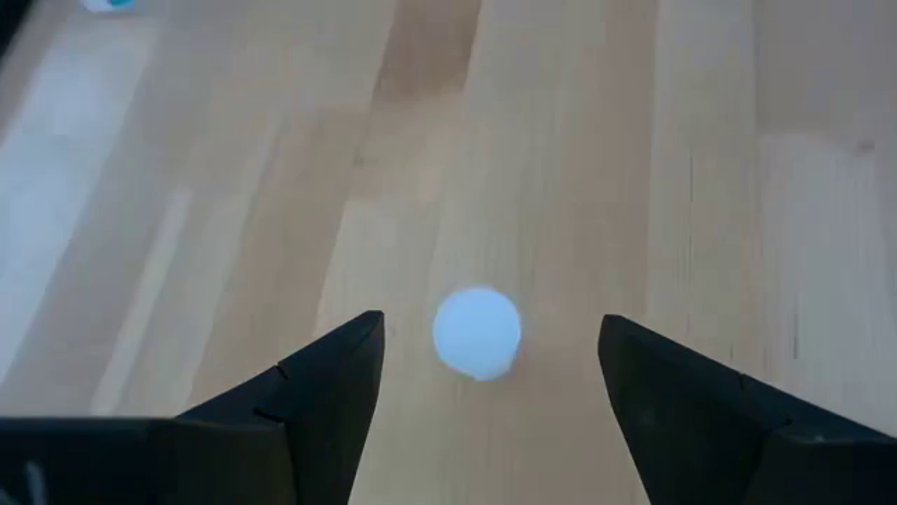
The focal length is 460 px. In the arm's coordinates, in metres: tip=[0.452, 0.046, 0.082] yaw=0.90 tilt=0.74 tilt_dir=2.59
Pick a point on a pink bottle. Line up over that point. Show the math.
Pink bottle: pixel (477, 331)
Spot straight below the gripper: (496, 353)
Gap right in the picture ≈ -0.005 m
Gap up in the picture ≈ 0.006 m
Picture right, in the arm's axes = (cos(yaw), sin(yaw)) = (cos(0.90), sin(0.90)) = (0.622, 0.783)
Picture up, in the arm's axes = (-sin(yaw), cos(yaw)) = (-0.783, 0.622)
Move = gap right * picture right + gap up * picture up = -0.005 * (0.622, 0.783) + 0.006 * (-0.783, 0.622) = (-0.008, 0.000) m
Target = tip + move = (0.452, 0.046) + (-0.008, 0.000) = (0.444, 0.046) m
Distance to move = sqrt((-0.008)^2 + 0.000^2) = 0.008 m
Lined up before the move (within 0.02 m)? 0.008 < 0.02, so yes
